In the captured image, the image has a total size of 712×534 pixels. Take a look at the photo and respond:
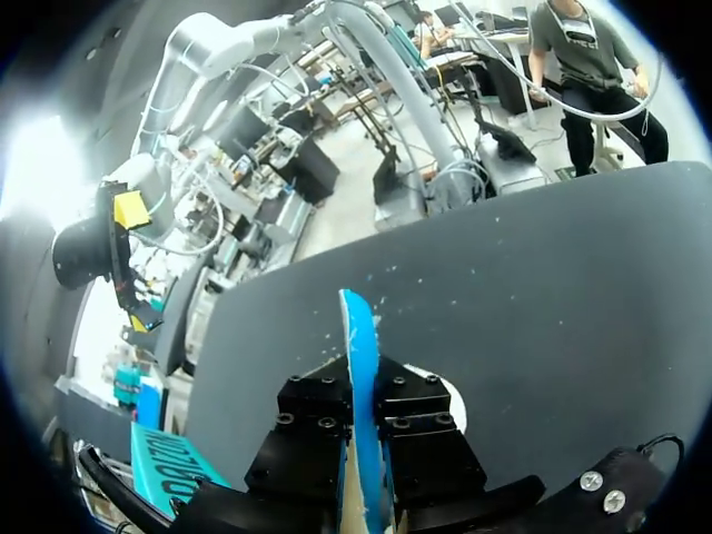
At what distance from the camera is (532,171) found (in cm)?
66.2

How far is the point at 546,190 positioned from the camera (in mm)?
185

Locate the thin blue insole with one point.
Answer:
[358,333]

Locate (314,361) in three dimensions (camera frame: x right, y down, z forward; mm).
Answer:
(-56, 101, 256)

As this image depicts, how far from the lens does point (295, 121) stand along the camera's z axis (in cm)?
323.7

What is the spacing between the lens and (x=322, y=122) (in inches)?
138.12

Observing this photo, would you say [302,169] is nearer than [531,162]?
No

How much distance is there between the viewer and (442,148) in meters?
0.82

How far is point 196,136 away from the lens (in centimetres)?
361.7

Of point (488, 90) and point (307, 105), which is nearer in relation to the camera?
point (488, 90)

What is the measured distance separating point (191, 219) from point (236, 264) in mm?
1220

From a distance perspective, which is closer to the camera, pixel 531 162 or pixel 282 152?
pixel 531 162

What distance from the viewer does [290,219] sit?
1.89 m

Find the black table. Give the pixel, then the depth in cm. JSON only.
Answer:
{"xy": [557, 289], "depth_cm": 14.3}

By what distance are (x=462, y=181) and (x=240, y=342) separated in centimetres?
99.6

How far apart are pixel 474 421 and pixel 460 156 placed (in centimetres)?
106.3

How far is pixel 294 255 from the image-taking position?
184.8 centimetres

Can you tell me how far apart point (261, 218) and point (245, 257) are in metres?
1.18

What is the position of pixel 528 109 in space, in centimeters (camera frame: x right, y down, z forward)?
(122.1, -120.3, 107.4)
